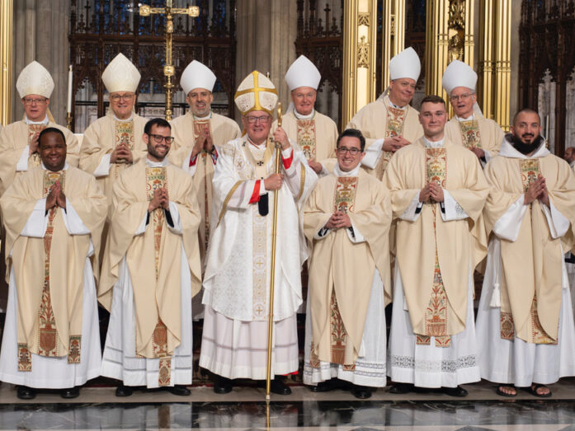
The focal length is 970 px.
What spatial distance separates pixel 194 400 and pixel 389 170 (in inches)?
82.1

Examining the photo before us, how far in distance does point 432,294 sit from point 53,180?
269 cm

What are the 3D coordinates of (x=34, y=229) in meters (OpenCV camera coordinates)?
(-1.68, 0.09, 6.40)

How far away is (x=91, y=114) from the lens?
24031 millimetres

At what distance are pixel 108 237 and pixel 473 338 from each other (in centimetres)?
263

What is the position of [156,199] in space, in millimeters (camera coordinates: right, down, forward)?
(-878, -105, 6481)

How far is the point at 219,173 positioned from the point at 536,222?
87.6 inches

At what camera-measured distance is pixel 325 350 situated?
6.57m

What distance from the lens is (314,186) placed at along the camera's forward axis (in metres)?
6.82

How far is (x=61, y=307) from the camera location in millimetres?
6404

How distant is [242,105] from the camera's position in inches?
264

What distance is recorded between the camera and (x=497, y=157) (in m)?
6.94

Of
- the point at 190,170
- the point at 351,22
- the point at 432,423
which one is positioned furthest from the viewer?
the point at 351,22

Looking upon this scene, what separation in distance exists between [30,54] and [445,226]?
11.1 metres

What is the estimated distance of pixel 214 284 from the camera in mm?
6663

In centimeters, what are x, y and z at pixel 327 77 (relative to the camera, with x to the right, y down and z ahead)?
(68, -236, 1663)

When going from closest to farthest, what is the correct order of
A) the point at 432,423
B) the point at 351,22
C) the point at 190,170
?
the point at 432,423 → the point at 190,170 → the point at 351,22

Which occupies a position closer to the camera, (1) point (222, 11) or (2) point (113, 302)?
(2) point (113, 302)

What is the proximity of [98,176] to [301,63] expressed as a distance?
1.80m

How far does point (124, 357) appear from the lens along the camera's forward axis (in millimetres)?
6568

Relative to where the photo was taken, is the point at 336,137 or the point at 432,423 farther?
the point at 336,137

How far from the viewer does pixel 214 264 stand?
6.66 m

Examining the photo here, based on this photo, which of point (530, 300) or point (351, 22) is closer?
point (530, 300)
